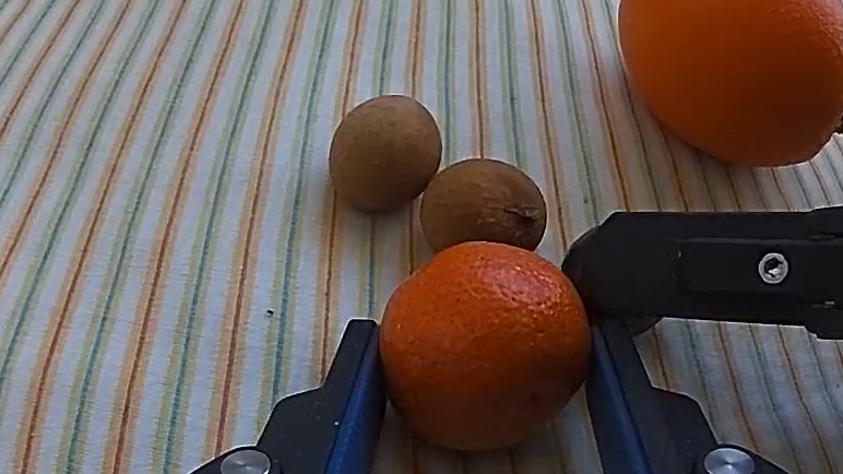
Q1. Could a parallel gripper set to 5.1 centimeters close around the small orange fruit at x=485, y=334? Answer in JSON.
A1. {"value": true}

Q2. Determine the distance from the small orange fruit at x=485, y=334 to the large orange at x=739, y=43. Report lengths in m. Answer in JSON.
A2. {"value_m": 0.10}

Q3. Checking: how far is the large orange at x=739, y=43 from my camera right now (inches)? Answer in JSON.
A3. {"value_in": 6}

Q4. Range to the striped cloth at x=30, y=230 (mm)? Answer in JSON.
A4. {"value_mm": 122}

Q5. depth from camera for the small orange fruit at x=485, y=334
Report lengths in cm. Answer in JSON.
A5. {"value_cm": 10}

